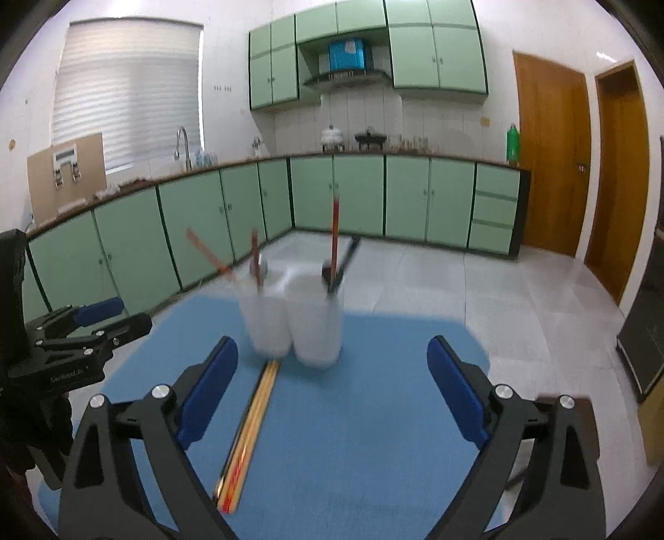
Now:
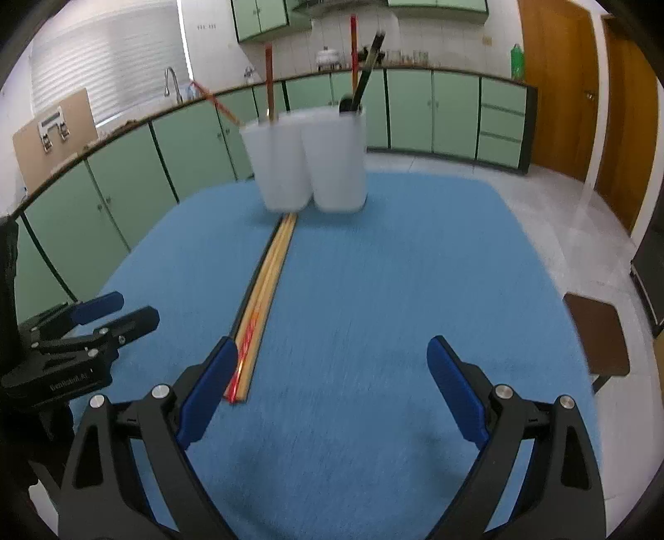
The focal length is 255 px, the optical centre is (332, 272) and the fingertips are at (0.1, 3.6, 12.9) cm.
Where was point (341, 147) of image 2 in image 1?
[318, 321]
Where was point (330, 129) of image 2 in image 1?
[310, 309]
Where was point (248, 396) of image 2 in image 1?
[237, 511]
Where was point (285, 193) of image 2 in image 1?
[270, 339]
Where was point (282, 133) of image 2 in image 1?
[269, 301]
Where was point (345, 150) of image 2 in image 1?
[321, 323]
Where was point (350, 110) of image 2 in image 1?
[328, 291]
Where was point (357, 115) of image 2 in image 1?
[334, 297]
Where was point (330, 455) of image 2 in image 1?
out of view
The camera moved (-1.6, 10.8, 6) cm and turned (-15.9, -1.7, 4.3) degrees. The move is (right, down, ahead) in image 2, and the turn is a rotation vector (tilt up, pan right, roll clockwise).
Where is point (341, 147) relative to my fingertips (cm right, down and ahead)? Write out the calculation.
In image 1: (318, 321)
Lens distortion: too large to triangulate
Estimated depth ≈ 25.3 cm
Right of the camera ≈ 0.9 cm
Down from the camera ≈ -13.5 cm
From the fingertips = (right, down, depth) - fingertips = (0.9, -13.5, 25.3) - (0.1, 3.6, 12.9) = (0.8, -17.1, 12.4) cm
Between the fingers? no
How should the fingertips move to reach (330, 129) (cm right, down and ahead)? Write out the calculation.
In image 1: (310, 309)
Lens distortion: too large to triangulate
Estimated depth ≈ 23.8 cm
Right of the camera ≈ -0.2 cm
Down from the camera ≈ -14.9 cm
From the fingertips = (right, down, depth) - fingertips = (-0.2, -14.9, 23.8) - (0.1, 3.6, 12.9) = (-0.3, -18.5, 10.9) cm
Between the fingers? no
